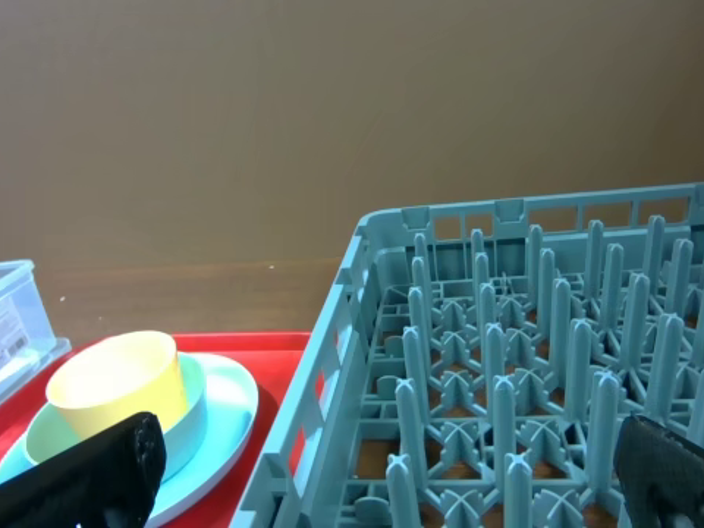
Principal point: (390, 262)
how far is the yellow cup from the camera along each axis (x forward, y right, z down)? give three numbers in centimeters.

(28.9, -16.5, 7.2)

